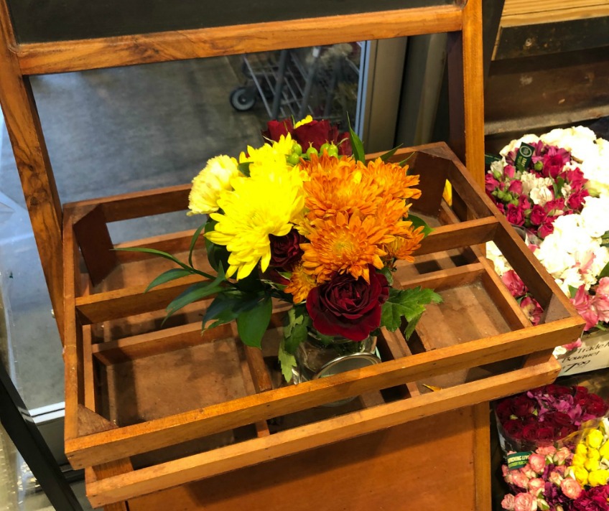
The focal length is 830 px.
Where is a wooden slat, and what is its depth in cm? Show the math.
Pixel: (313, 395)
Opposite edges: (69, 456), (582, 320)
Size in pixels = √((582 - 69)² + (456 - 320)²) = 531 px
True size ≈ 50.9 cm
Depth = focal length · true size / size in pixels = 830 · 50.9 / 531 = 79.6 cm
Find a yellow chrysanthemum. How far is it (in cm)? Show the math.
Pixel: (256, 217)
Opposite edges: (227, 275), (289, 170)
Size in pixels = √((289 - 227)² + (275 - 170)²) = 122 px
True size ≈ 10.5 cm
Depth = focal length · true size / size in pixels = 830 · 10.5 / 122 = 71.4 cm
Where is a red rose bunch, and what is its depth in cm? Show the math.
Pixel: (310, 134)
Opposite edges: (266, 127), (350, 142)
Size in pixels = √((350 - 266)² + (142 - 127)²) = 85 px
True size ≈ 8.2 cm
Depth = focal length · true size / size in pixels = 830 · 8.2 / 85 = 80.1 cm
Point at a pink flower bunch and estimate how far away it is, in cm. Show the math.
Pixel: (537, 188)
Opposite edges: (486, 192), (587, 181)
Size in pixels = √((587 - 486)² + (192 - 181)²) = 102 px
True size ≈ 15.6 cm
Depth = focal length · true size / size in pixels = 830 · 15.6 / 102 = 126.9 cm
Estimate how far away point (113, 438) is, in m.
0.742
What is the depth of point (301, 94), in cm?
153.7
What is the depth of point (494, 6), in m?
1.159
